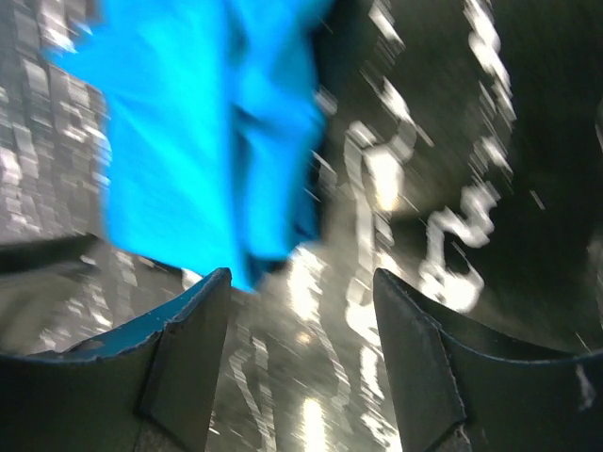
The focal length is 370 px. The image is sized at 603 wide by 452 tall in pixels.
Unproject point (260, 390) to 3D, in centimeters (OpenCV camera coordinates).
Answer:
(-2.9, 10.5, 24.2)

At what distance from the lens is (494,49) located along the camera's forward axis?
134 mm

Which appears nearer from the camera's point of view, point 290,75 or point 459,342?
point 459,342

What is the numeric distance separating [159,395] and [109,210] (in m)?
0.210

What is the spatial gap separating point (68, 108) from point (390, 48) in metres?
0.286

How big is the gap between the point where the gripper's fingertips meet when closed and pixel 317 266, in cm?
4.9

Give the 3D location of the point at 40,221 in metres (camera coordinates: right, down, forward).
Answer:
(-0.279, -0.009, 0.385)

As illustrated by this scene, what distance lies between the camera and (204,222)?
0.201 meters

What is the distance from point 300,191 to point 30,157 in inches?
13.40

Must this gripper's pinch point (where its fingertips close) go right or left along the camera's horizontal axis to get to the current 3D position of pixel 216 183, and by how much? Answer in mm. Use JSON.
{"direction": "left", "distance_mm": 42}

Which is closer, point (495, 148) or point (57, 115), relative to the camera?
point (495, 148)

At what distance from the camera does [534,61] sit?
0.421ft

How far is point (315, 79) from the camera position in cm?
17.4

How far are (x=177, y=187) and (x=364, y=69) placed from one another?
123mm

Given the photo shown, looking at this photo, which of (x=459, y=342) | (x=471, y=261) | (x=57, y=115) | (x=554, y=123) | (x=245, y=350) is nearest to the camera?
(x=459, y=342)

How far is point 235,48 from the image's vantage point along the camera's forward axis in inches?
6.40

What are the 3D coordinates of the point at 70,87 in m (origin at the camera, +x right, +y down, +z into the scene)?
(-0.195, -0.118, 0.302)

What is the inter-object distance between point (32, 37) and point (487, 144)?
385mm

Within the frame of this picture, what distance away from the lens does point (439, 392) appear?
0.078m

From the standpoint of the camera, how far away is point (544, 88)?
12.8 cm

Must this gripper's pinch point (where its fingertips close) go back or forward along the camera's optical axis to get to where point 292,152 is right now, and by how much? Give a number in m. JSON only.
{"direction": "forward", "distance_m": 0.023}

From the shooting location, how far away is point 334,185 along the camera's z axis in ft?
0.597

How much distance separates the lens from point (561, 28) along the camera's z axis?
0.123m

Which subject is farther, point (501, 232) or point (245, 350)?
point (245, 350)

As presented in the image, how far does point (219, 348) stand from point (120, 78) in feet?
0.564

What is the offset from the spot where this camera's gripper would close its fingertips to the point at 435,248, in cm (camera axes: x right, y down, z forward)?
(5.9, -1.1, 1.1)

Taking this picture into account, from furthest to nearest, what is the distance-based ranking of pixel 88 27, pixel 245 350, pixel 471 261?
pixel 88 27 → pixel 245 350 → pixel 471 261
